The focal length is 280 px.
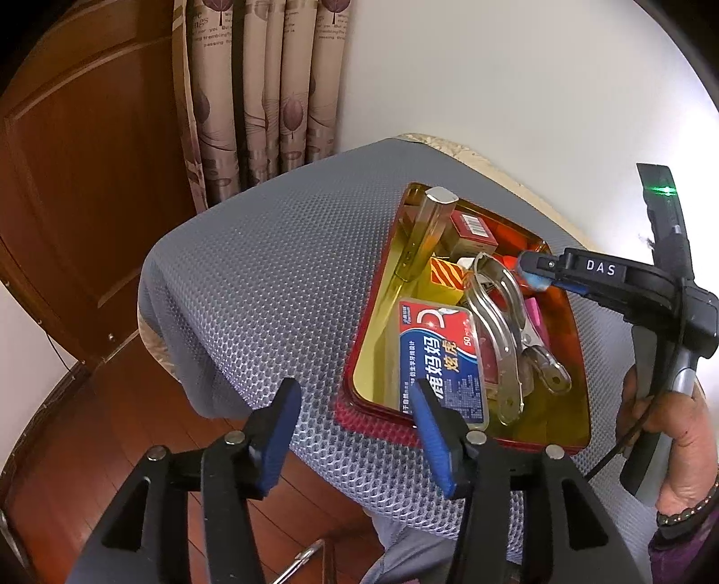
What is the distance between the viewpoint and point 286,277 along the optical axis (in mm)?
266

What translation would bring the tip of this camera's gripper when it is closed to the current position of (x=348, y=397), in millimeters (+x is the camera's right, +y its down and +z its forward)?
(-4, 15, 16)

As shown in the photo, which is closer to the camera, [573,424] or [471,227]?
[573,424]

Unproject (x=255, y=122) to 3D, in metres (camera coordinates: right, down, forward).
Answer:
(-0.242, -0.436, 0.517)

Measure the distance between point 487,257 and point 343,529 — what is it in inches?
31.97

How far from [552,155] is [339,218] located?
501mm

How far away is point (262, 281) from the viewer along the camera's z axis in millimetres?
258

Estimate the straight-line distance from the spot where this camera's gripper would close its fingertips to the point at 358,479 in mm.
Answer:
93

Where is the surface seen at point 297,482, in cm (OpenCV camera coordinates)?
(-17.3, 50.9, 67.1)

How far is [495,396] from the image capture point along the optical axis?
7.30 inches

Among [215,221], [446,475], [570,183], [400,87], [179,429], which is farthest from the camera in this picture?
[179,429]

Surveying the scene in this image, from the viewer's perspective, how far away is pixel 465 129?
511 millimetres

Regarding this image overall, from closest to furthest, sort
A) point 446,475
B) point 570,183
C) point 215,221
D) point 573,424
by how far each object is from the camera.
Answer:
point 446,475, point 573,424, point 215,221, point 570,183

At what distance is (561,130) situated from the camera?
37.0cm

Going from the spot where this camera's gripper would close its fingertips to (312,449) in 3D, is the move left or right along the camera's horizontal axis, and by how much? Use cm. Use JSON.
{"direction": "left", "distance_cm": 3.1}

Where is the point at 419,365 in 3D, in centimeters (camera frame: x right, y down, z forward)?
(3.9, 3.7, 17.0)

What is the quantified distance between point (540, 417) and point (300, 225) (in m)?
0.32

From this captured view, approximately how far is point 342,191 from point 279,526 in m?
0.85

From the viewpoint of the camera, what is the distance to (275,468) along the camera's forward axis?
7.2cm

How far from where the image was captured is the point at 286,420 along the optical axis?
3.57 inches

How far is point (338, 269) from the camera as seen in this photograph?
0.926ft

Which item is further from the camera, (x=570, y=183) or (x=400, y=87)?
(x=400, y=87)

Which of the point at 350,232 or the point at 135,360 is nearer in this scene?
the point at 350,232

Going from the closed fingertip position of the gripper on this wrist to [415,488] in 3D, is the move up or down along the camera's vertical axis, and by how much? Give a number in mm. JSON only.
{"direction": "down", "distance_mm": 92}

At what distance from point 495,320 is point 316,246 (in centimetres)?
19.7

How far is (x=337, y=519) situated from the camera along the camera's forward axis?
62.9 centimetres

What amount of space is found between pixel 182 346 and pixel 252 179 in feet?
1.68
